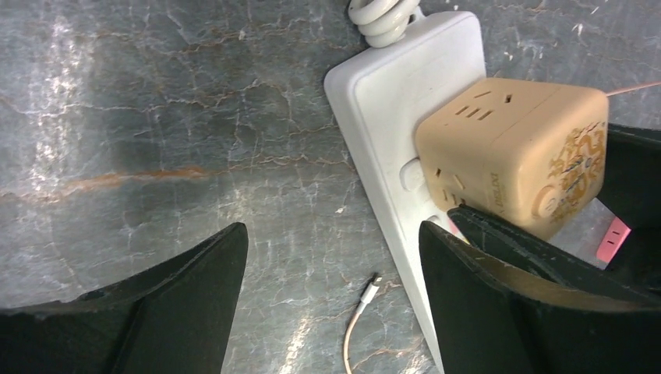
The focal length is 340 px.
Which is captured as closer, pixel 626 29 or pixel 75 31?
pixel 75 31

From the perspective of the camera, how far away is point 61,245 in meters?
0.140

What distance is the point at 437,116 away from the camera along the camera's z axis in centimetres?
15.9

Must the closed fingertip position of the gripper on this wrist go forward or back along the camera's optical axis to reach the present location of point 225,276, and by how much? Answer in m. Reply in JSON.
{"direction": "back", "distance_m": 0.032}

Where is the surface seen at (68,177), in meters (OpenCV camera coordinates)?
(-0.106, -0.004, 0.132)

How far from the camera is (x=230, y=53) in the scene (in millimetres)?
144

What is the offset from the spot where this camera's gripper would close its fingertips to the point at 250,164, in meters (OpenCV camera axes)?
(-0.040, -0.030, 0.016)

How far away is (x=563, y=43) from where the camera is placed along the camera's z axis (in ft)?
0.789

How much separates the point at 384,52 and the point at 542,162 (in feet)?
0.260

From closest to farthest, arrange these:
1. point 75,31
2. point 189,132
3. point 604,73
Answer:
point 75,31 → point 189,132 → point 604,73

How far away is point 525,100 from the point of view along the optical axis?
0.456 ft

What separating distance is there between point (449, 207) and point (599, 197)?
80 mm

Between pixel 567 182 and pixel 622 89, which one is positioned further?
pixel 622 89

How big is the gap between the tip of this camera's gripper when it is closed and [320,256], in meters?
0.062

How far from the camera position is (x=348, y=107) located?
14.9cm

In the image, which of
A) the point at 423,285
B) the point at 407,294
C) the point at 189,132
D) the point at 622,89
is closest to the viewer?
the point at 189,132

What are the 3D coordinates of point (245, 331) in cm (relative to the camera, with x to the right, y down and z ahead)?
(-5.4, 8.6, 20.1)

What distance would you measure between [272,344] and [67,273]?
12.1 cm

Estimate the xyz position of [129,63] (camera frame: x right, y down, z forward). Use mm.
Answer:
(-79, -48, 128)

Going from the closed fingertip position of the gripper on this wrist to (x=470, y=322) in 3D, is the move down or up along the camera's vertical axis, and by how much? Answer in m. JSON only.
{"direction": "down", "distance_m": 0.018}

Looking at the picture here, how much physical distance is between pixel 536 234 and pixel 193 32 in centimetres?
16.3

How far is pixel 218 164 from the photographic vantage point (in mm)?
158

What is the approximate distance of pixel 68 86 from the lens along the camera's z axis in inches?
4.83

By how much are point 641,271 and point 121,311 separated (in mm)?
200

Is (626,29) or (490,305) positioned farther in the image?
(626,29)

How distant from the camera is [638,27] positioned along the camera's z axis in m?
0.276

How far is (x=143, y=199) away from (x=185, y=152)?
28 millimetres
